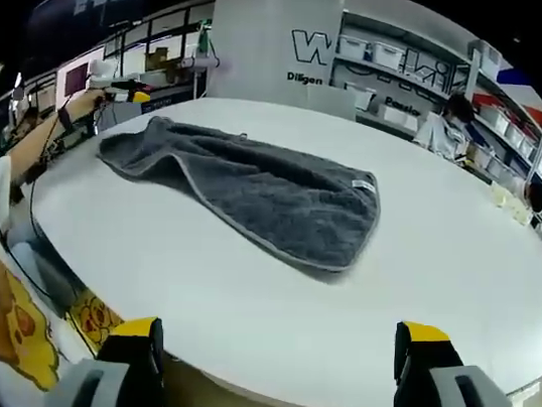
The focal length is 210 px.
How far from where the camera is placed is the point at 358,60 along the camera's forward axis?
1.658m

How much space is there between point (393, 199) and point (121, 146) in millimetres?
675

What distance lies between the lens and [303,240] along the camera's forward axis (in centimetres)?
25.2

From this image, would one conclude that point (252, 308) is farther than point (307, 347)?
Yes

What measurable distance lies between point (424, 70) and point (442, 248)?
3.056 meters

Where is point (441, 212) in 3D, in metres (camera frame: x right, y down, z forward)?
(0.402, 0.011, 0.382)

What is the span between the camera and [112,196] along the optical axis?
11.89 inches

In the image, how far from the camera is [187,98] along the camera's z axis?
252.0 cm

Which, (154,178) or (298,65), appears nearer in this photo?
(154,178)

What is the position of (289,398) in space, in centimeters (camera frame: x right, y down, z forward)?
(1.3, 15.2, 11.3)

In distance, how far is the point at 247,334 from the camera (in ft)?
0.524

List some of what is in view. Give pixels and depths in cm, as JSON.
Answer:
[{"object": "long white table", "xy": [440, 265], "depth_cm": 24.4}]

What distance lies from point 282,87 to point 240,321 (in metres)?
3.006

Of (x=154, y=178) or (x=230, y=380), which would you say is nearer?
(x=230, y=380)

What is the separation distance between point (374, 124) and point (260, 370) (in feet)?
8.704

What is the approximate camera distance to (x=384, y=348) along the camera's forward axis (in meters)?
0.149

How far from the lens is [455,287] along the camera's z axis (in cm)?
20.7

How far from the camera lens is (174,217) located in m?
0.278
